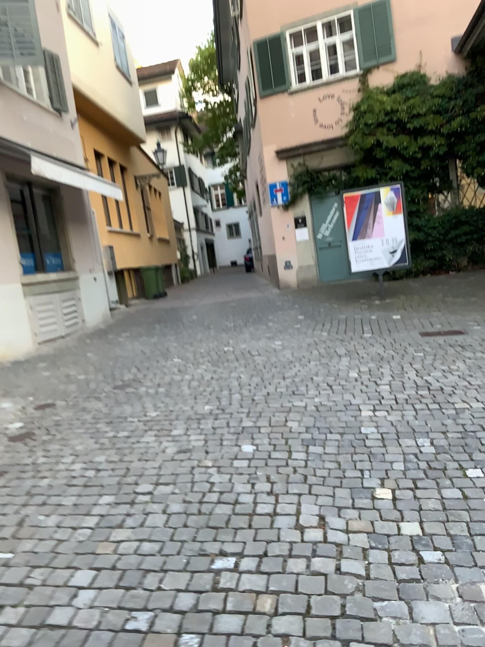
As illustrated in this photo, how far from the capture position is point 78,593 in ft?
6.95

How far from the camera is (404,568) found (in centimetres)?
212

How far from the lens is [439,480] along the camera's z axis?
2855 millimetres

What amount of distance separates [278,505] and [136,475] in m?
0.92

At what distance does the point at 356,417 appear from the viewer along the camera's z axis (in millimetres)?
3832

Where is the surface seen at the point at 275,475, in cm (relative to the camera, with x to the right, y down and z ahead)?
(19, 88, 301)

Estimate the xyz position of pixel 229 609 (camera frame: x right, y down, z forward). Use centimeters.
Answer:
(-4, 104, 193)

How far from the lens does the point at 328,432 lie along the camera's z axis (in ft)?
11.8

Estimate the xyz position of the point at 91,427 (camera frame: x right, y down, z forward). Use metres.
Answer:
(-1.15, 0.84, 4.12)

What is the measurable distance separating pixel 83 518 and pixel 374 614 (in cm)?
150

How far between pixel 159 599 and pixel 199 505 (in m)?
0.71

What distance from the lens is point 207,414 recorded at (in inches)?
163

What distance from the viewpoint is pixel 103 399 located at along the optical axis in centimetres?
476

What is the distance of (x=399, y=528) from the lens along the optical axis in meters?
2.43

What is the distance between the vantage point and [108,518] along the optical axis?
2682 millimetres

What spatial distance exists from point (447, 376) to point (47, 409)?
3.42 metres

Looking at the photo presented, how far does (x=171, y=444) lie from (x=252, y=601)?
1.71 m
